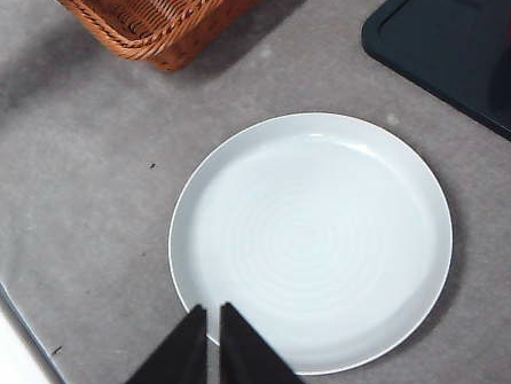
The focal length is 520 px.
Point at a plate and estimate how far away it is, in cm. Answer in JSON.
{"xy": [311, 243], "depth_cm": 35.4}
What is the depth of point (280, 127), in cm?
38.9
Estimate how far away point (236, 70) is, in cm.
44.2
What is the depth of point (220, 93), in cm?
43.7
